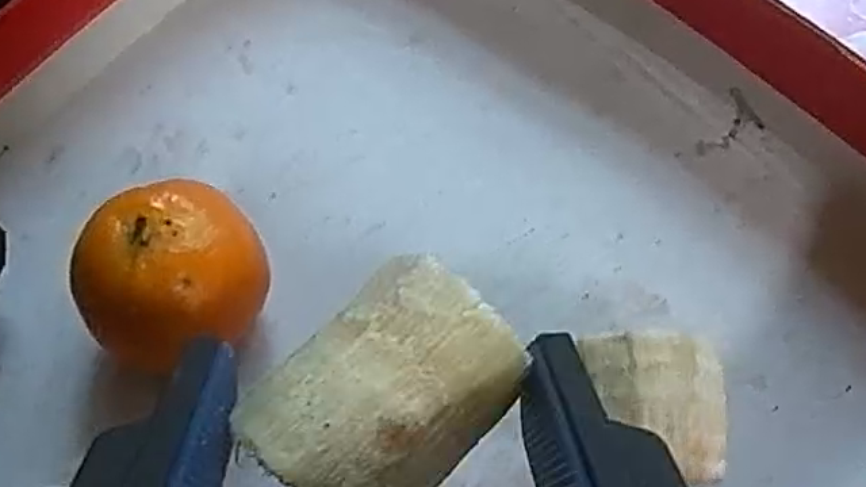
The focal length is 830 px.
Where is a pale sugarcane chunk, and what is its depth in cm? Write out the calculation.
Location: (364, 421)
Endpoints: (320, 328), (456, 464)
Size in the image = √((456 - 320)² + (464 - 328)²) = 192 px
Physical size ≈ 2.6 cm
Depth = focal length · physical size / size in the image = 830 · 2.6 / 192 = 11.2 cm
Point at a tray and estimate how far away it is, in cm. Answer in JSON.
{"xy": [409, 43], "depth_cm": 19.0}
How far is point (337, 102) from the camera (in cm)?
18.4
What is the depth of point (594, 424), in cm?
9.4
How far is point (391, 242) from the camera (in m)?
0.163
